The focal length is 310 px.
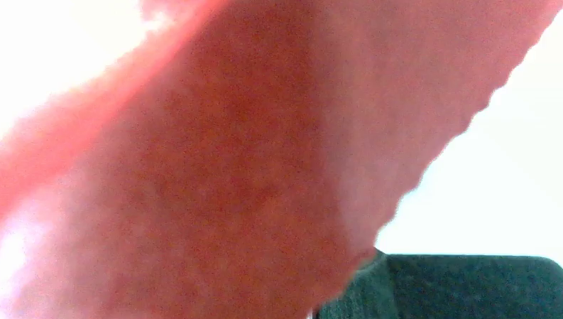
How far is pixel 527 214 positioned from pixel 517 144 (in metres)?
0.032

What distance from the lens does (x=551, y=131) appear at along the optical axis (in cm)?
11.8

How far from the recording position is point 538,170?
0.123 m

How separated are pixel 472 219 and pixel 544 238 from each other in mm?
29

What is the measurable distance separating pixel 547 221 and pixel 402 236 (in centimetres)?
5.9

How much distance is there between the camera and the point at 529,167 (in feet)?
0.403

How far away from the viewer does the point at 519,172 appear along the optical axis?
124mm

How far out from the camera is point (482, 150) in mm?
126

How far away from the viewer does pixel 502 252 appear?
135 millimetres

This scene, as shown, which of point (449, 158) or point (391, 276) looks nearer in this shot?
point (391, 276)

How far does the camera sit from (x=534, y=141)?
0.120m

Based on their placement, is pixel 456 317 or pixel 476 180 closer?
pixel 456 317

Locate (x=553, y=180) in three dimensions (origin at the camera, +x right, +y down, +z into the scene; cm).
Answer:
(11.1, 0.9, 12.2)

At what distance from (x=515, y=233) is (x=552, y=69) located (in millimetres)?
69

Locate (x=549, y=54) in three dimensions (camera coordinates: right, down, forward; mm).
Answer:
(99, -39, 111)

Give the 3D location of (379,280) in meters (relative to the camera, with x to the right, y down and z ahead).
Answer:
(0.013, 0.016, 0.041)

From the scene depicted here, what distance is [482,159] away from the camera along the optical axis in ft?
0.417

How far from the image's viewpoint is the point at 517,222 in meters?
0.130

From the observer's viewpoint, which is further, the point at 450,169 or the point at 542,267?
the point at 450,169

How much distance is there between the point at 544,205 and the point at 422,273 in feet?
0.436

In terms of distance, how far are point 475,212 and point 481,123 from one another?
0.040m
